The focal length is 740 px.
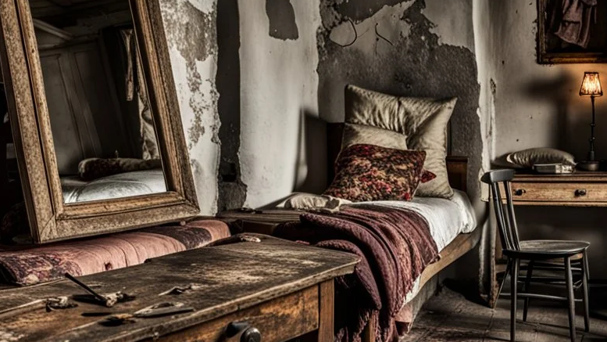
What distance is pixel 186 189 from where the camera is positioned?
2.68 metres

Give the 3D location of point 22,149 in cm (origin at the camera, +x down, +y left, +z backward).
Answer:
(-6, 78, -207)

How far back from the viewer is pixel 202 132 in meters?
3.20

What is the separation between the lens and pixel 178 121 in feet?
8.87

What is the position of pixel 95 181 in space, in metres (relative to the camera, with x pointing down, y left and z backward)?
(0.03, 0.65, -2.34)

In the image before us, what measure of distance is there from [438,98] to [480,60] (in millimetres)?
391

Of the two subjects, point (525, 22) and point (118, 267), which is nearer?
point (118, 267)

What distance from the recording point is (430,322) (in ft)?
14.2

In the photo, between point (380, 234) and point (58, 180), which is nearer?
point (58, 180)

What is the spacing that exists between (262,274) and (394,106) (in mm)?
3000

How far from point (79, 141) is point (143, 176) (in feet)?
1.01

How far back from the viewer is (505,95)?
5.33 meters

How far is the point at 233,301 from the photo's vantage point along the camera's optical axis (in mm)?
1679

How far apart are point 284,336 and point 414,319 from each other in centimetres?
264

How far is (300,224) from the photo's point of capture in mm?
3055

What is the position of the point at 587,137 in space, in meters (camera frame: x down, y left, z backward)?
(-0.24, -2.00, -5.13)

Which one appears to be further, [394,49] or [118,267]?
[394,49]

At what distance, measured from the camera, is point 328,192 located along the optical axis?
4229 millimetres

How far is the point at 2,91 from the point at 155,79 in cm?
58

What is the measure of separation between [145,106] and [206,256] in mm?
676

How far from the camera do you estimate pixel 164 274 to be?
1.95 m

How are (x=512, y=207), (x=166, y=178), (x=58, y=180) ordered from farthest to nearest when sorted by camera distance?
(x=512, y=207) > (x=166, y=178) > (x=58, y=180)

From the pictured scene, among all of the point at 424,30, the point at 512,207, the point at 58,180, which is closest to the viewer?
the point at 58,180
